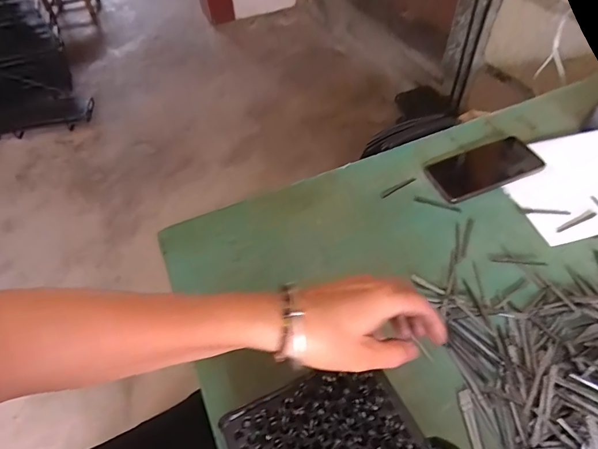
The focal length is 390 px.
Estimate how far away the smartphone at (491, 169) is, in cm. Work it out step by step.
Edge pixels: (435, 188), (534, 152)
True size across the line of sight ≈ 15.7 cm
Apparent size = √((534 - 435)² + (188 - 152)²) = 105 px
Distance from the camera = focal length · true size / apparent size = 390 · 15.7 / 105 = 58.3 cm
